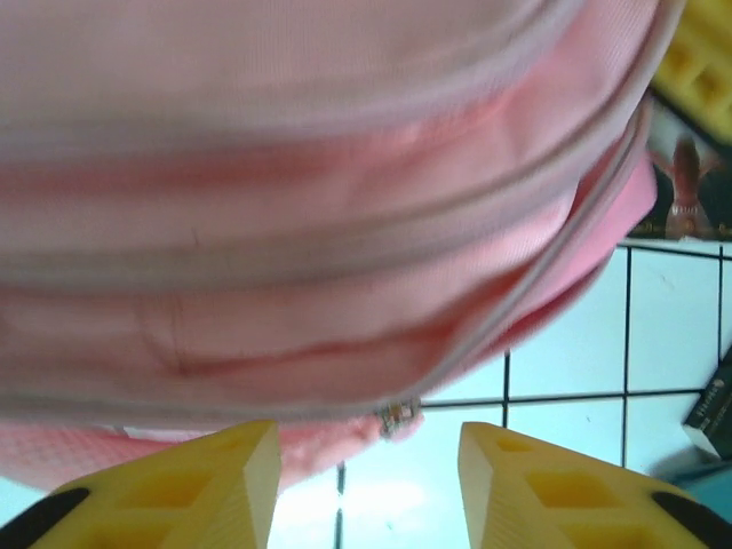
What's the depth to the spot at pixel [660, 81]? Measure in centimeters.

It's 12.5 cm away.

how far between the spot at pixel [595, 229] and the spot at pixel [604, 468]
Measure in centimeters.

Somewhere around 7.0 cm.

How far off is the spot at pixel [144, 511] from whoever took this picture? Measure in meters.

Estimated at 0.059 m.

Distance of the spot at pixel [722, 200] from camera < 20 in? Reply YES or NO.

YES.

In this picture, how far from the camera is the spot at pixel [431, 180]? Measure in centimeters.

Its depth is about 10.1 cm.

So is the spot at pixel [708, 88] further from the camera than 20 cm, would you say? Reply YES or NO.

NO.

